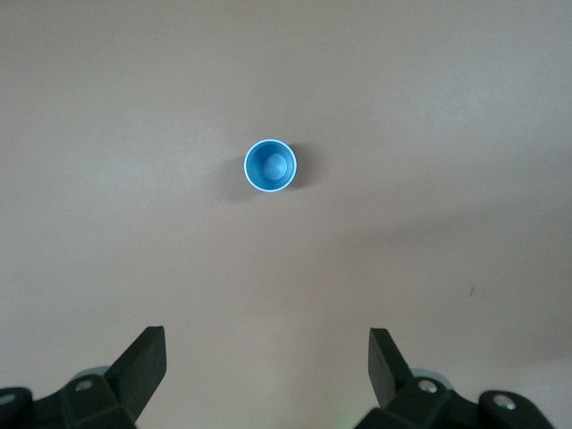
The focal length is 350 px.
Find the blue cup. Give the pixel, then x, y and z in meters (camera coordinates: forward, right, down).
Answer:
(269, 166), at (0.609, -0.034, -0.091)

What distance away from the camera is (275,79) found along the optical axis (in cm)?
59.8

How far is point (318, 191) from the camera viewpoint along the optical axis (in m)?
0.624

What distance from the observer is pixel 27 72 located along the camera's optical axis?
1.953 ft

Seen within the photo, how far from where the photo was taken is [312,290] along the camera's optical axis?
648 mm

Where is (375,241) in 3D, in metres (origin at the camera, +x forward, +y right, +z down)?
(0.636, 0.160, 0.043)

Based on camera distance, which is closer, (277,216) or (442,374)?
(277,216)

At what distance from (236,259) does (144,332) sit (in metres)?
0.499

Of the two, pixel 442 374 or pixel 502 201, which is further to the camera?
pixel 442 374

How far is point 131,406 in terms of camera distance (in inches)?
4.91

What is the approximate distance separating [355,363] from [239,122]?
50.1cm

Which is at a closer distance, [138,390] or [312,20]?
[138,390]

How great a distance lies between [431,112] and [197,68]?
41.4 cm

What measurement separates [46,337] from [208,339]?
0.313m

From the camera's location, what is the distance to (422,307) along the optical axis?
0.653m

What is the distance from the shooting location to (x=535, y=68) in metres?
0.596

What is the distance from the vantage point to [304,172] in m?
0.620

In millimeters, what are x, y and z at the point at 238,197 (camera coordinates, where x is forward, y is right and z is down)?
(625, -91, -38)
